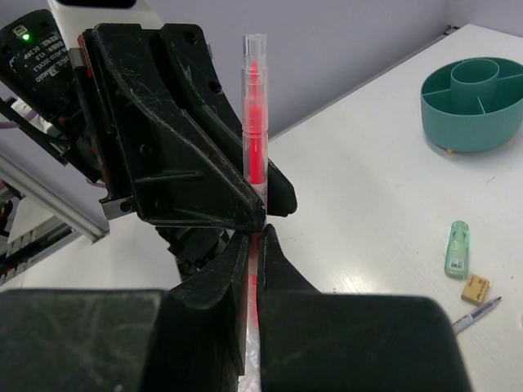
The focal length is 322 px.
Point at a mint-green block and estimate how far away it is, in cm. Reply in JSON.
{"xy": [457, 249], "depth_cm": 42.9}
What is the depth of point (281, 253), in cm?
10.8
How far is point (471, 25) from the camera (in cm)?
74.9
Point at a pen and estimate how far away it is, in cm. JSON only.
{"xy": [254, 114], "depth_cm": 11.9}
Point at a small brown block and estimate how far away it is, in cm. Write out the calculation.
Position in the image: (474, 289)
Opposite edges: (470, 302), (481, 276)
Span in the image = √((481 - 470)² + (302 - 276)²) = 28 px
Physical span ≈ 3.5 cm
Depth = focal length × physical span / span in the image = 322 × 3.5 / 28 = 40.2 cm
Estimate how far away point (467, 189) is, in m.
0.491
